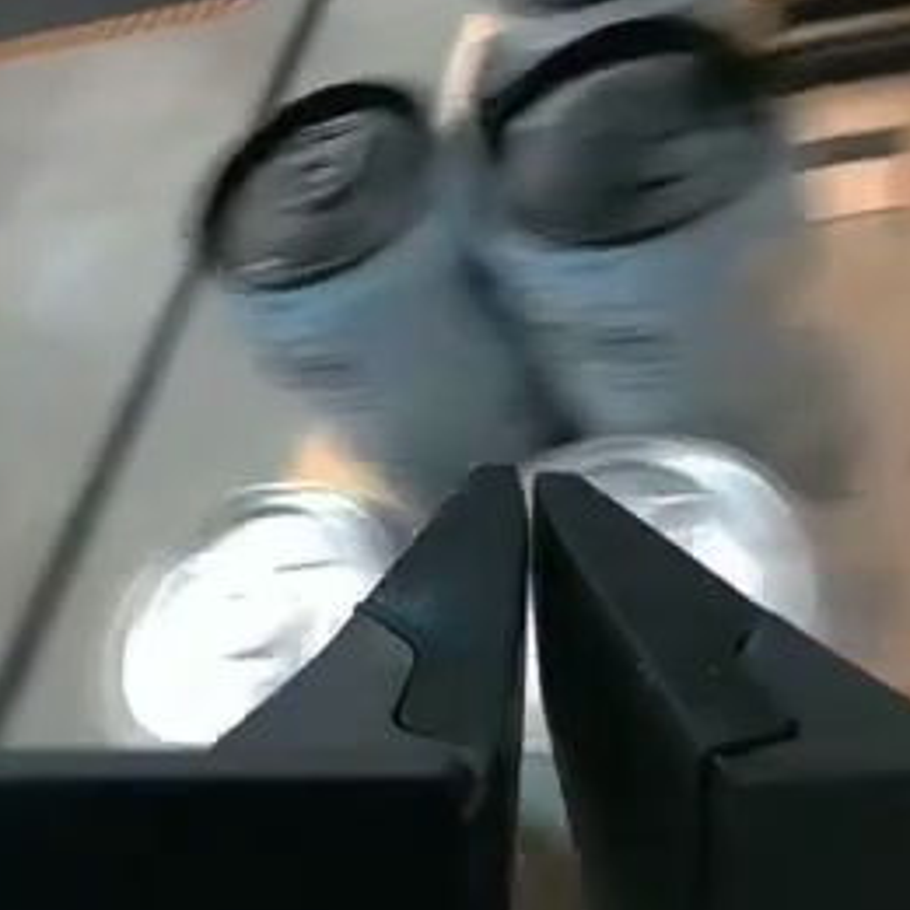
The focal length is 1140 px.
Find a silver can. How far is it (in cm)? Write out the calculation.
Position in the image: (239, 610)
Edge pixels: (113, 717), (357, 501)
Apparent size = sqrt((357 - 113)^2 + (717 - 501)^2) = 326 px
Physical size ≈ 5.7 cm
Distance from the camera = focal length * physical size / apparent size = 1140 * 5.7 / 326 = 19.9 cm
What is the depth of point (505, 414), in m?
0.225
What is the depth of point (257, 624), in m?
0.191
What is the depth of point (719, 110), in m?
0.177
